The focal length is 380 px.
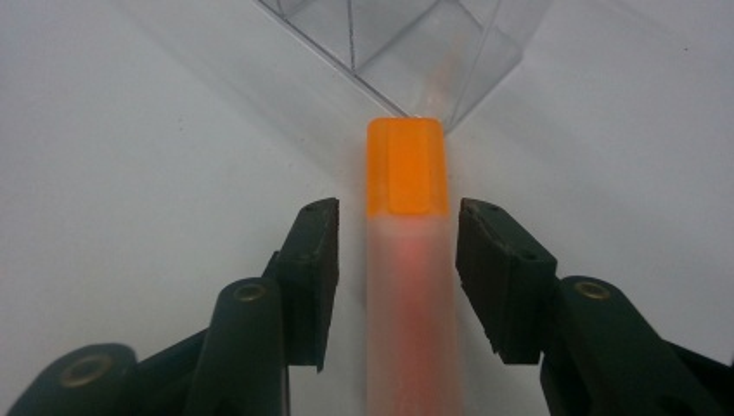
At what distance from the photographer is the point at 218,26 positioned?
163 millimetres

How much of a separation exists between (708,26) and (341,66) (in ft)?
0.51

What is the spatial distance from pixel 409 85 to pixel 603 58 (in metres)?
0.08

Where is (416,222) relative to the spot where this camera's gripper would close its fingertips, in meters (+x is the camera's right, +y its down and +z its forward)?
(0.007, -0.002, 0.004)

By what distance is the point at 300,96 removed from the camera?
150mm

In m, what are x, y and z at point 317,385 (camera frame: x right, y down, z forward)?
(-0.015, 0.054, 0.113)

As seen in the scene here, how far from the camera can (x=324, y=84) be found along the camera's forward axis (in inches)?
5.96

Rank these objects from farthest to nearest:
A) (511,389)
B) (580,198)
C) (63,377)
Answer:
(580,198), (511,389), (63,377)

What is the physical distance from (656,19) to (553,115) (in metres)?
0.07

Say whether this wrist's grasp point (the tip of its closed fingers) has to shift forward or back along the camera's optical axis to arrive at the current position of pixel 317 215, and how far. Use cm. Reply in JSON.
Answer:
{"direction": "back", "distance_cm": 2.3}

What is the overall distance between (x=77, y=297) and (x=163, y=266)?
29 mm

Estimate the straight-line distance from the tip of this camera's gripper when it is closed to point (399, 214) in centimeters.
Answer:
0.6

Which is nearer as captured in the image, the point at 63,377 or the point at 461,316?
the point at 63,377

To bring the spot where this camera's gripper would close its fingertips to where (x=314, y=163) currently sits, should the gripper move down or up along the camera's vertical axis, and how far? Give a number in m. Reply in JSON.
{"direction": "up", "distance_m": 0.023}

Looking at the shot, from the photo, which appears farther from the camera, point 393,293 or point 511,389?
point 511,389

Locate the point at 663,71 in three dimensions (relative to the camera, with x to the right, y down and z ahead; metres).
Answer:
(0.120, -0.055, 0.151)

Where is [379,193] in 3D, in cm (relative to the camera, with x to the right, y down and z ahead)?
(0.4, -0.4, 11.7)

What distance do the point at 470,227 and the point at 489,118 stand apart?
2.76 inches

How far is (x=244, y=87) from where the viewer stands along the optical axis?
0.497 ft

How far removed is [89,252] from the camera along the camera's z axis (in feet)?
0.42

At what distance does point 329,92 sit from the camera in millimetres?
150

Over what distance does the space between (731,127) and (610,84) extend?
45 mm

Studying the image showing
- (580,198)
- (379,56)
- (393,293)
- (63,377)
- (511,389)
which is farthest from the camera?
(379,56)

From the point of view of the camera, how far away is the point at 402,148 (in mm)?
122

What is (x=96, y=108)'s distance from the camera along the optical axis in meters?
0.15

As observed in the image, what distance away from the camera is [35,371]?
116mm
